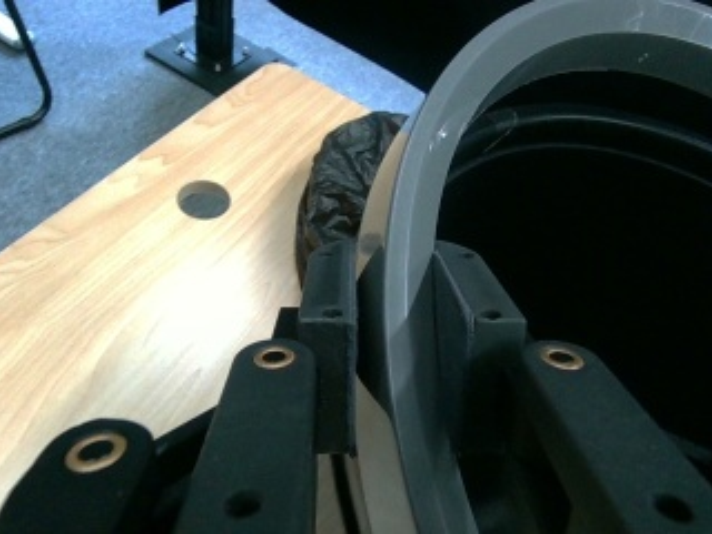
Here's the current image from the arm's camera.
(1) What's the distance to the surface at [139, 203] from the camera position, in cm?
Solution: 44.7cm
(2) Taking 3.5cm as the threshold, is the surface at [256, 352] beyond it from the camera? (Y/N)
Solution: Y
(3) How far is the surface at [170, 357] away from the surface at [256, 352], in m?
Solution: 0.330m
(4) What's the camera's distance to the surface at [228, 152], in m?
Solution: 0.512m
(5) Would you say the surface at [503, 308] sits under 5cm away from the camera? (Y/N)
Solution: N
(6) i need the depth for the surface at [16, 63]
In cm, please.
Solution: 133.6cm
